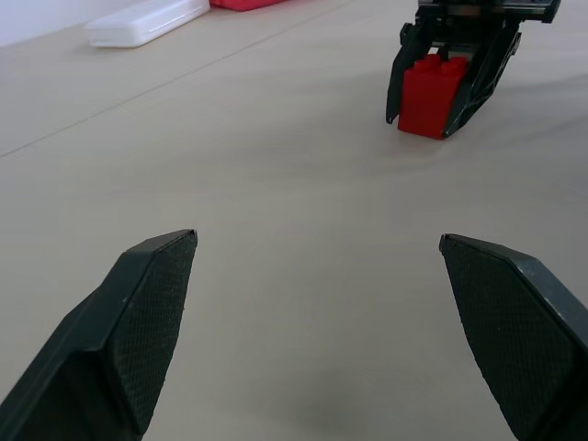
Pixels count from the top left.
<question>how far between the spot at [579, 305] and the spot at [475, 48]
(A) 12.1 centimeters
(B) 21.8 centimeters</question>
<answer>(B) 21.8 centimeters</answer>
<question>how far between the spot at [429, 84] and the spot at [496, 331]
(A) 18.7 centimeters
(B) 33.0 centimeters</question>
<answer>(A) 18.7 centimeters</answer>
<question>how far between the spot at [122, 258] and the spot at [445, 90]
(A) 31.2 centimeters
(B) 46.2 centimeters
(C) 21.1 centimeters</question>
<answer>(C) 21.1 centimeters</answer>
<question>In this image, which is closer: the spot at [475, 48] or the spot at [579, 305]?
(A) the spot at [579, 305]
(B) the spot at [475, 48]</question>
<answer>(A) the spot at [579, 305]</answer>
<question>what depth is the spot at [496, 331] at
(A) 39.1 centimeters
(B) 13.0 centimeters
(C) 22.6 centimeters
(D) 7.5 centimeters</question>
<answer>(D) 7.5 centimeters</answer>
